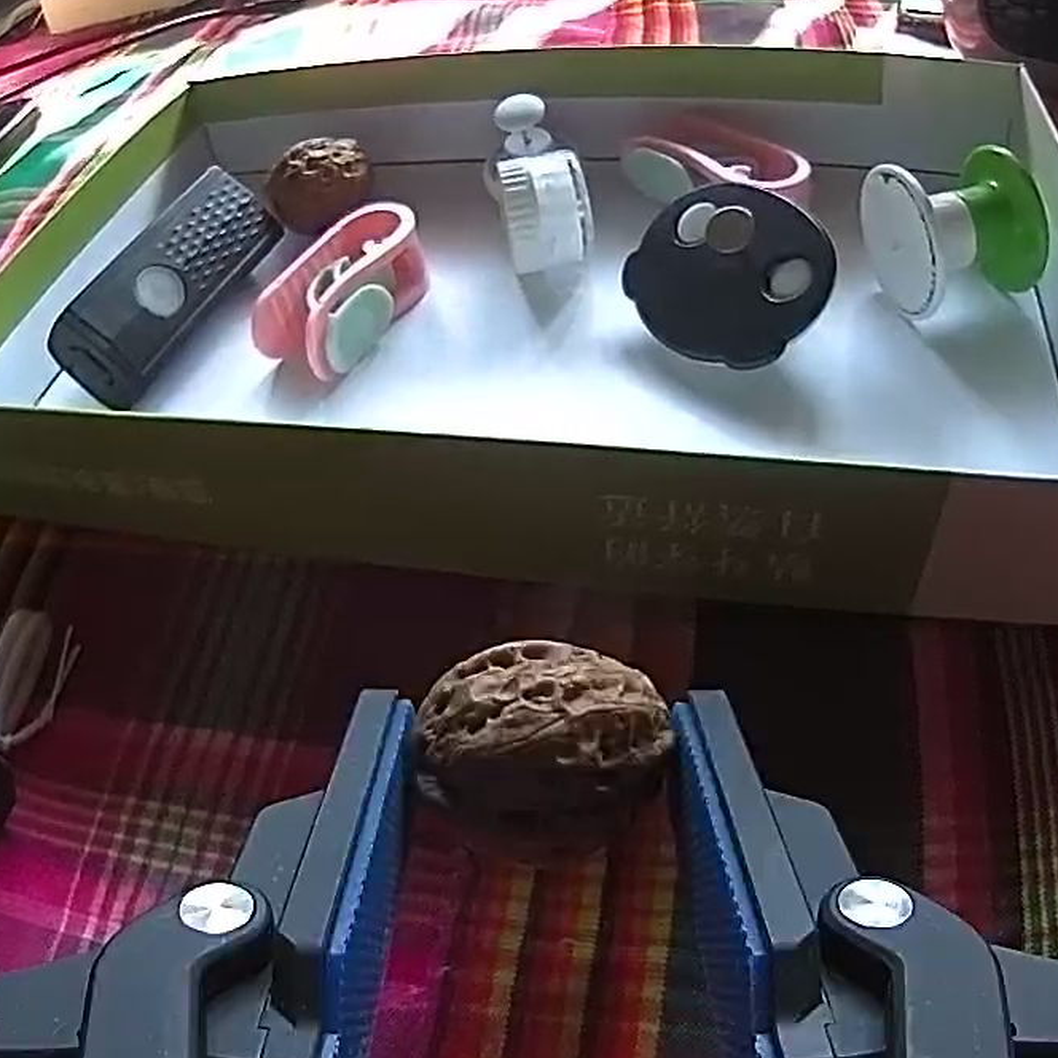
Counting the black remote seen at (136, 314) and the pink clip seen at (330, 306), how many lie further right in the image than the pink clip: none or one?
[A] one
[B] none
[B]
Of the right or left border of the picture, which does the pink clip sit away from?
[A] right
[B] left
[A]
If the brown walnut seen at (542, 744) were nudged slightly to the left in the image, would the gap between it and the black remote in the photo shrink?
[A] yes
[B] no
[A]
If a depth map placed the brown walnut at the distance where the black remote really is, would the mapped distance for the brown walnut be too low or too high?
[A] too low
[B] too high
[B]
